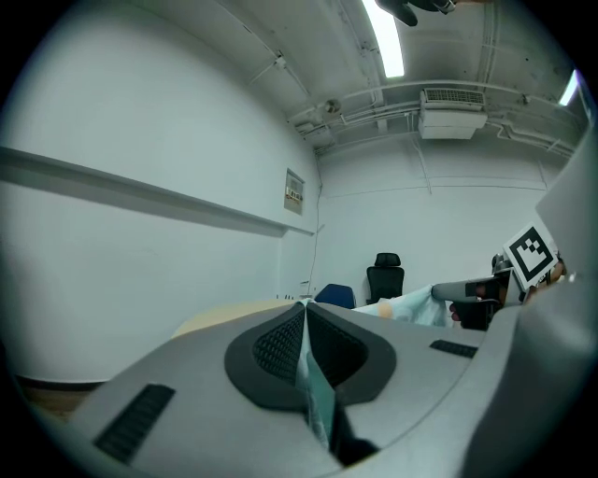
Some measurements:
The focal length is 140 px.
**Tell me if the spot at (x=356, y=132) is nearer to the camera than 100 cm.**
no

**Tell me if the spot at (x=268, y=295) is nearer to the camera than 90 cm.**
no

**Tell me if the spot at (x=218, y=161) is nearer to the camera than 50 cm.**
no

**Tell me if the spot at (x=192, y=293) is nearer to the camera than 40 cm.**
no

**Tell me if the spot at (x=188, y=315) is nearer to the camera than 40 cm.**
no

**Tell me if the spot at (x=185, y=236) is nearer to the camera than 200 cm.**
yes

